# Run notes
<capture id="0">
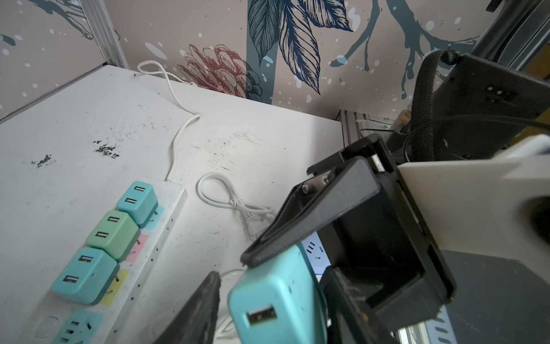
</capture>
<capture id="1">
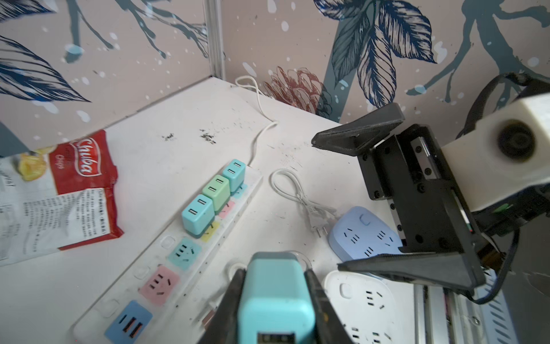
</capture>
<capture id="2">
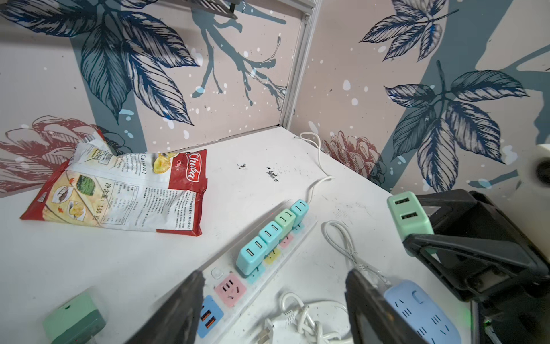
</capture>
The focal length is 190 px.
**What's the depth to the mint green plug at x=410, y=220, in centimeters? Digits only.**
17.5

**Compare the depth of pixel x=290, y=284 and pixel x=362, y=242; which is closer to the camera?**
pixel x=290, y=284

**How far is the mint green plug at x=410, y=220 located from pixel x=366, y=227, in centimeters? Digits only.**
34.0

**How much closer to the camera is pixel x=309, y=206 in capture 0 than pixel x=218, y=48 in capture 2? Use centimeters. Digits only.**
45.2

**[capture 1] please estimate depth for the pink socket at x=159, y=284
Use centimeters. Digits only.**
24.1

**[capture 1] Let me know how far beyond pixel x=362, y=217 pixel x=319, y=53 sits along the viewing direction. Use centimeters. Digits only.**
23.0

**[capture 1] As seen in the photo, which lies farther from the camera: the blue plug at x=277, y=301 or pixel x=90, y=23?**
pixel x=90, y=23

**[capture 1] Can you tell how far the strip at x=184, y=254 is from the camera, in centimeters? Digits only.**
26.9

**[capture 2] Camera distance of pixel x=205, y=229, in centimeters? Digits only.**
38.1

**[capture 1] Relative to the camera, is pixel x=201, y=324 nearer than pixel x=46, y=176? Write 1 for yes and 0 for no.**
1

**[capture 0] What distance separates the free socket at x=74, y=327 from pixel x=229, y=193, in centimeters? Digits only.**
22.8

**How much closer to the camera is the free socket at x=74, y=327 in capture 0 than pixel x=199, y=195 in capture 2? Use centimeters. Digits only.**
20.9

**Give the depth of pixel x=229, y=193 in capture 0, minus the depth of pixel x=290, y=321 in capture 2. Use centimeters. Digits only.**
8.5

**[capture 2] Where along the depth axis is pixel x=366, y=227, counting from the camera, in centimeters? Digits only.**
48.3

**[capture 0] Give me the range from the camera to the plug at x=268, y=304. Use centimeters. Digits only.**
7.0

